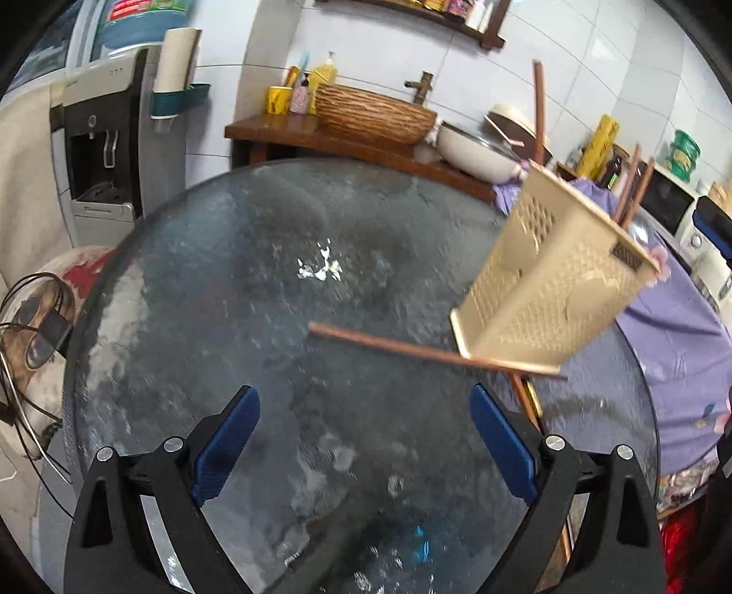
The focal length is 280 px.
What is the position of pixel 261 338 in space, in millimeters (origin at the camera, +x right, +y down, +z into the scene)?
(-73, 21, 185)

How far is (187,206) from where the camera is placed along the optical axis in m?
0.272

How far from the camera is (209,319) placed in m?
0.182

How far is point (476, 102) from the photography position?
86.5cm

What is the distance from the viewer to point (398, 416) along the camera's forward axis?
17.3 centimetres

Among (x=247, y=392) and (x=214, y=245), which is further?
(x=214, y=245)

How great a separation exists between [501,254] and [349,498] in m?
0.191

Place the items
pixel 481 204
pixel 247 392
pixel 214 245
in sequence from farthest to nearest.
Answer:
pixel 481 204, pixel 214 245, pixel 247 392

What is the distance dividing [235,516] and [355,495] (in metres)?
0.067

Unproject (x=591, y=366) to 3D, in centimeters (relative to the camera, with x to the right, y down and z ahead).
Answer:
(29.5, 7.7, 27.4)

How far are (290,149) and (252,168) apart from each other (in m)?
0.390

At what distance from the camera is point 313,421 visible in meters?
0.156

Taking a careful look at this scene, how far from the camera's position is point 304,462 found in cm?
13.7

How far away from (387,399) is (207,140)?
35.00 inches

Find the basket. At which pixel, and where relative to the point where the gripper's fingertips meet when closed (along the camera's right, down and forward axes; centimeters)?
(549, 279), offset (11.5, -5.2, 1.8)

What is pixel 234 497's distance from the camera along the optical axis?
11.0cm

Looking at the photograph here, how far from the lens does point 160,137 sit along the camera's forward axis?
1.594 ft

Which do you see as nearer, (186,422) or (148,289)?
(186,422)

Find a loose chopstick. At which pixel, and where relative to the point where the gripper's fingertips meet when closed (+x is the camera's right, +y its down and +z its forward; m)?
(412,350), offset (0.037, -0.001, 0.086)
